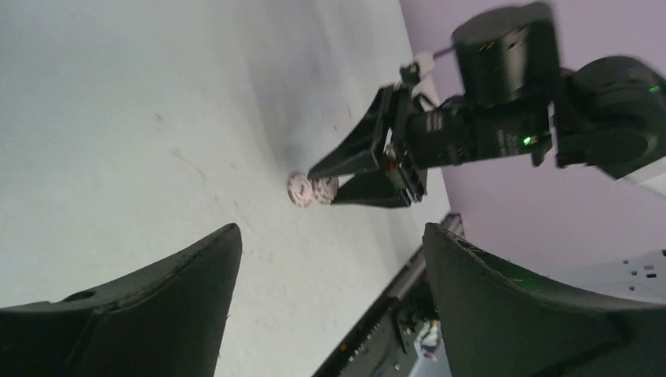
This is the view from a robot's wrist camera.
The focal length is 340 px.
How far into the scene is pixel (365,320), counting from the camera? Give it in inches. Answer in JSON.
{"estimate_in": 18.3}
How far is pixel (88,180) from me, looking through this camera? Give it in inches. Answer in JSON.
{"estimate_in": 8.9}
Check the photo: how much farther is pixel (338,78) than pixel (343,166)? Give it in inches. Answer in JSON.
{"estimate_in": 6.8}
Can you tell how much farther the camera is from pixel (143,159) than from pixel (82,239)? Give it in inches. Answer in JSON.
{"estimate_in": 1.5}
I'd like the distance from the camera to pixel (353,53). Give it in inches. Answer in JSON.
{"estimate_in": 21.0}
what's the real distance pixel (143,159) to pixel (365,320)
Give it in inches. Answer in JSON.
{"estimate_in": 13.7}
